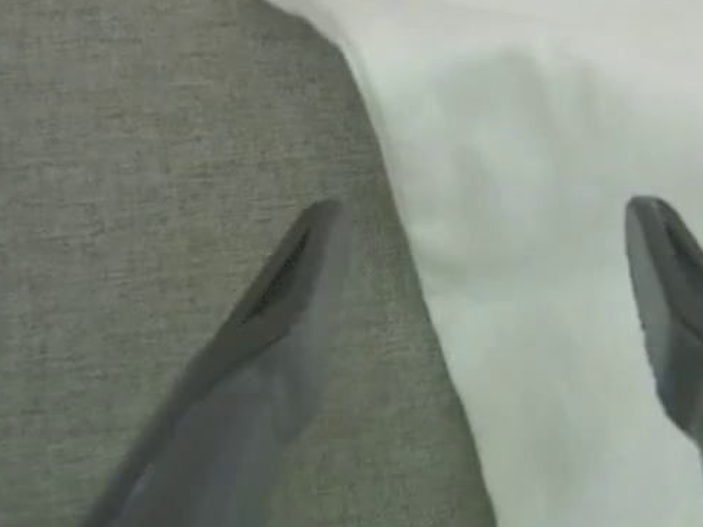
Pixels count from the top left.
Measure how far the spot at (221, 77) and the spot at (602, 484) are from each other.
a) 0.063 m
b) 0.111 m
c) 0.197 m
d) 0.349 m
b) 0.111 m

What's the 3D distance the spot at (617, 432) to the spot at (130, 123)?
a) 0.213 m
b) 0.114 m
b) 0.114 m

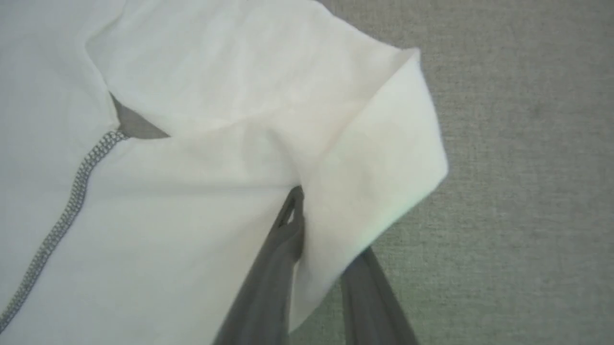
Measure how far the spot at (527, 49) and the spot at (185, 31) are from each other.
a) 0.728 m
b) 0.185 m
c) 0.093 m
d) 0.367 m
b) 0.185 m

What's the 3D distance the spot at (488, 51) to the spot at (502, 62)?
0.009 m

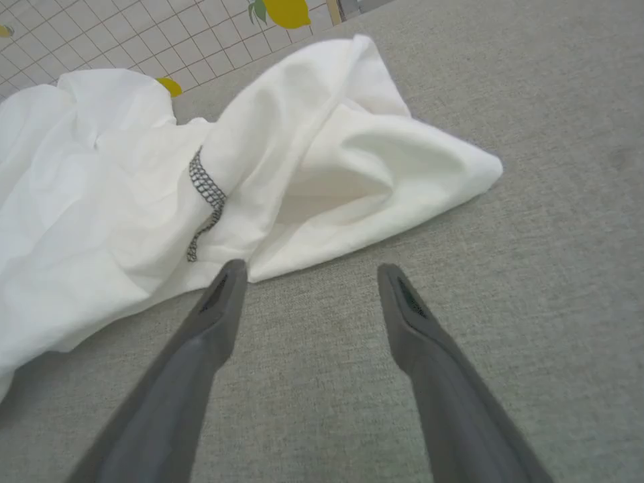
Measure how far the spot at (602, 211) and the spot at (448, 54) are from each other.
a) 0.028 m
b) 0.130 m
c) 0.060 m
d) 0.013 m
b) 0.130 m

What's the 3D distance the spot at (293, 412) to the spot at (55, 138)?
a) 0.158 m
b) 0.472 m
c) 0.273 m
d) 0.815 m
c) 0.273 m

